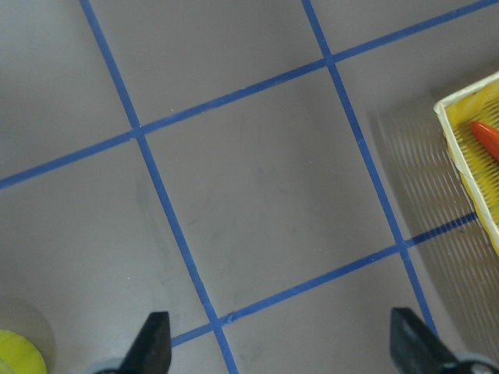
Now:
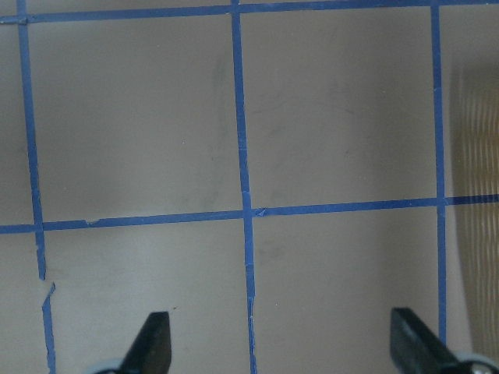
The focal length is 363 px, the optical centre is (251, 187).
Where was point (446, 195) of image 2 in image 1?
[405, 239]
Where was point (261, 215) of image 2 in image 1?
[230, 321]
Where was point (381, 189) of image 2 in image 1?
[340, 255]
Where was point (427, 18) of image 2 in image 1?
[327, 78]
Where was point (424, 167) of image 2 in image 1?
[374, 219]
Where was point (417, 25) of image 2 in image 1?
[319, 87]
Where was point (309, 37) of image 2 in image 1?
[219, 134]
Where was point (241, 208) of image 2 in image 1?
[207, 321]
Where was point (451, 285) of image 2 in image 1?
[440, 323]
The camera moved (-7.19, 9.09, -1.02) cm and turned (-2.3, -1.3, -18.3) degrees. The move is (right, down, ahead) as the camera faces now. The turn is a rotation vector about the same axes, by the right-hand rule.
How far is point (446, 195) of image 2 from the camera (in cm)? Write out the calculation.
In image 1: (405, 239)
Lens distortion: small
Without the rotation = (405, 239) rotated by (2.3, 1.3, 18.3) degrees = (392, 272)
Parallax in y = 272 - 195 = 77 px
Pixels from centre = 272 - 187 = 85 px
Depth = (focal length × move down - pixels from centre × move ahead) / parallax = (363 × 9.09 - 85 × (-1.02)) / 77 = (3299.67 - (-86.7)) / 77 = 3386.37 / 77 = 44.0 cm
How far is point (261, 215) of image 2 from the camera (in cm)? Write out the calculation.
In image 1: (230, 321)
Lens distortion: small
Without the rotation = (230, 321) rotated by (2.3, 1.3, 18.3) degrees = (200, 293)
Parallax in y = 293 - 215 = 78 px
Pixels from centre = 293 - 187 = 106 px
Depth = (focal length × move down - pixels from centre × move ahead) / parallax = (363 × 9.09 - 106 × (-1.02)) / 78 = (3299.67 - (-108.12)) / 78 = 3407.79 / 78 = 43.7 cm
